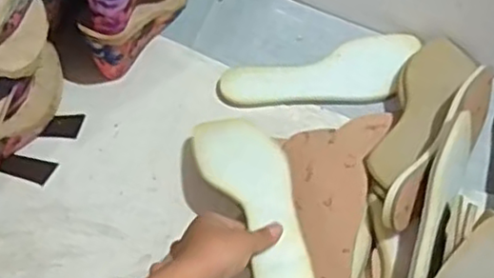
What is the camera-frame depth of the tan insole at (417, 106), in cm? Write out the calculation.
Opposite edges: (455, 44), (372, 184)
True size across the view ≈ 17.4 cm
Size in the image = √((455 - 372)² + (184 - 44)²) = 163 px
Focal length ≈ 650 px
Depth = focal length × true size / size in the image = 650 × 17.4 / 163 = 69.4 cm
